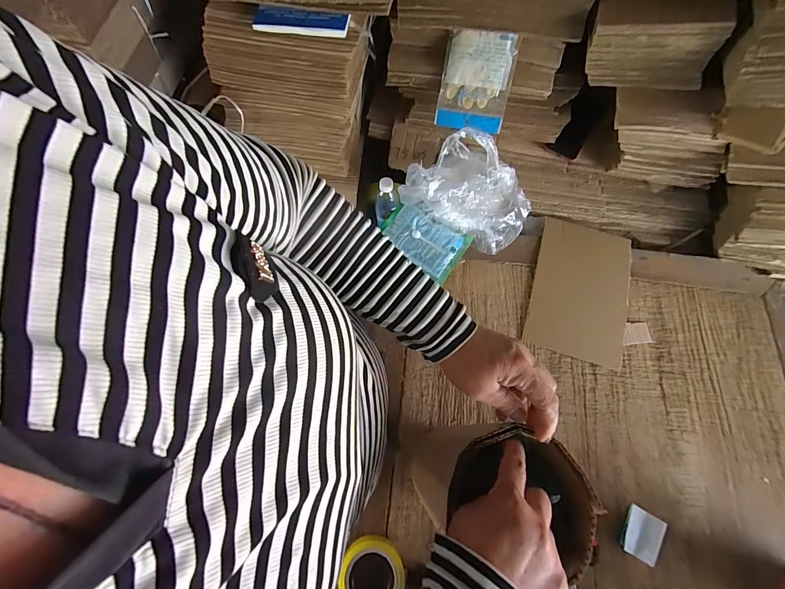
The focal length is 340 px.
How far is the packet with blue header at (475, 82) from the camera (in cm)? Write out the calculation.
Endpoints: (484, 30), (466, 127)
Physical span: about 20.2 cm
Apparent span = sqrt((484 - 466)^2 + (127 - 30)^2) = 99 px
Distance from the camera = focal length * physical span / apparent span = 340 * 20.2 / 99 = 69.4 cm
